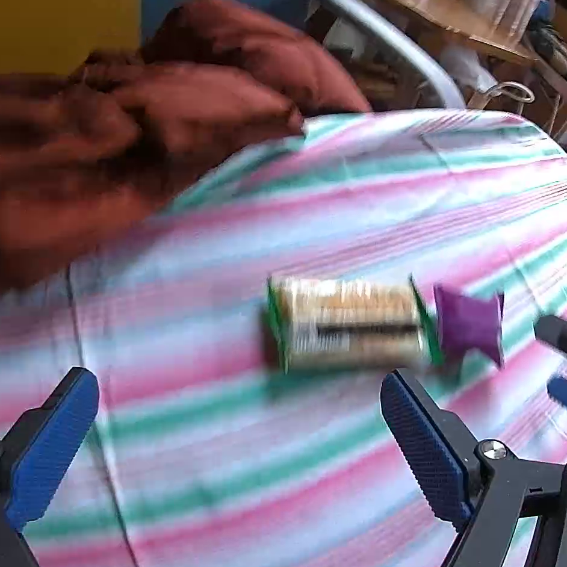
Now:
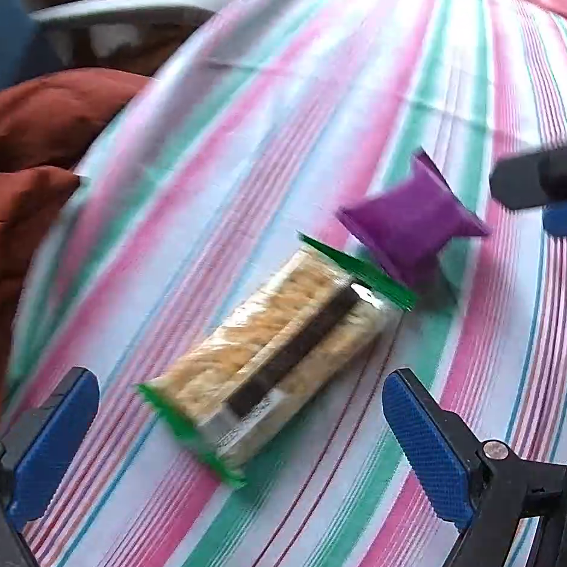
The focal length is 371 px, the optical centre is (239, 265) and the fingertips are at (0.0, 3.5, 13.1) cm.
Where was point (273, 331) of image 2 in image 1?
[365, 309]
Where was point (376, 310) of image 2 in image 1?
[420, 349]
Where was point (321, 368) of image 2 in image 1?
[374, 353]
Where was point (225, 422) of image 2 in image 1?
[308, 331]
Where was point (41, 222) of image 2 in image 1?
[261, 134]
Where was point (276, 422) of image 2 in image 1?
[329, 361]
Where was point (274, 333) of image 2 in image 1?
[365, 311]
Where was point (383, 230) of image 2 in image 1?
[451, 313]
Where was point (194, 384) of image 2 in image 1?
[304, 297]
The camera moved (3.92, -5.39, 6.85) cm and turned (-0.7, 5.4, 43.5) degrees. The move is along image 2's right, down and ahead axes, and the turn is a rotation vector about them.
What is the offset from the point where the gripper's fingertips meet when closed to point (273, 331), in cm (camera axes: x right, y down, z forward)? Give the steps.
Match in image 1: (365, 309)
Lens distortion: small
Corrected for the turn = (365, 309) rotated by (0.7, -5.4, -43.5) degrees = (324, 220)
Parallax in y = 220 - 331 = -111 px
Pixels from centre = 220 - 265 = -45 px
Depth = (focal length * move down - pixels from centre * move ahead) / parallax = (371 * (-5.39) - (-45) * 6.85) / (-111) = (-1999.69 - (-308.25)) / (-111) = -1691.44 / (-111) = 15.2 cm
Right of the camera = (x - centre x) * depth / focal length = (273 - 239) * 15.2 / 371 = 1.4 cm
Down from the camera = (y - centre y) * depth / focal length = (331 - 265) * 15.2 / 371 = 2.7 cm
From the fingertips = (right, down, depth) - fingertips = (1.4, 2.7, 15.2) - (0.0, 3.5, 13.1) = (1.4, -0.8, 2.1) cm
Between the fingers? no
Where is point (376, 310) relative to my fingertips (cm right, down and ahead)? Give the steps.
Match in image 1: (420, 349)
Lens distortion: too large to triangulate
Depth by eye ≈ 14.5 cm
Right of the camera ≈ 5.7 cm
Down from the camera ≈ 1.9 cm
From the fingertips = (right, down, depth) - fingertips = (5.7, 1.9, 14.5) - (0.0, 3.5, 13.1) = (5.7, -1.6, 1.4) cm
Between the fingers? no
